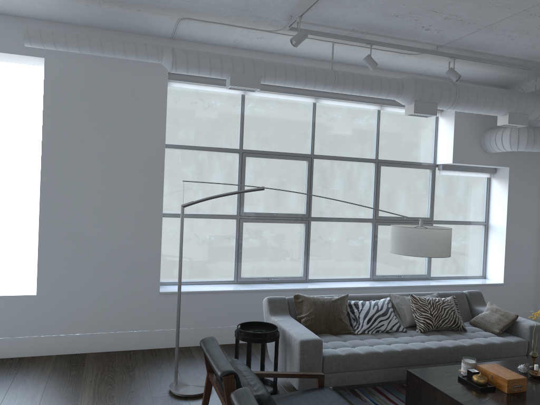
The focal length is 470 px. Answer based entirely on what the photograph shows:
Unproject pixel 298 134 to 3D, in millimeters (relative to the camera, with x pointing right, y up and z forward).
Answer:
(1402, 3366, 23232)

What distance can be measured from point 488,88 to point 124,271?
4.45 m

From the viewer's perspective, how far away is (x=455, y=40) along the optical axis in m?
4.52

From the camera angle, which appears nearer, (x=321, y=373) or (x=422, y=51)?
(x=321, y=373)

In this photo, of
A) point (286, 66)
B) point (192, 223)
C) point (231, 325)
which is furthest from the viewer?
point (192, 223)

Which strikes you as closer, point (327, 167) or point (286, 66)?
point (286, 66)

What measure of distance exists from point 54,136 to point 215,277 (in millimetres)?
15010

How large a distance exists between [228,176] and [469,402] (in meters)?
17.5

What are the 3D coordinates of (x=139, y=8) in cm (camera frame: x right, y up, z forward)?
(-113, 169, 406)

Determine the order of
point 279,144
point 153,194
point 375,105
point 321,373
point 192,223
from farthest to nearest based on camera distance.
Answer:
point 279,144 → point 192,223 → point 375,105 → point 153,194 → point 321,373

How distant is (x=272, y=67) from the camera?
14.7 feet

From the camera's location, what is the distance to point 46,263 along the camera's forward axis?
4533mm

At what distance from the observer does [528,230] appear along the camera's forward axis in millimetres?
6448

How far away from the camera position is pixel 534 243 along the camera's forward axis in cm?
649

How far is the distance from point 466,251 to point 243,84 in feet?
86.6

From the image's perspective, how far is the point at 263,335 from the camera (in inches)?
149

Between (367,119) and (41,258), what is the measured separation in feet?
73.8

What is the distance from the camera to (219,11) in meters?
4.05

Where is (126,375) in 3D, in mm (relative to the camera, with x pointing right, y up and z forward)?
(-1271, -1533, 4152)

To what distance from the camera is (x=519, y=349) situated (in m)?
4.33

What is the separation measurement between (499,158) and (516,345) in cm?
284

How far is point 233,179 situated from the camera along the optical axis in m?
20.2

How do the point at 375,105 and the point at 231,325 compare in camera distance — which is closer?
the point at 231,325
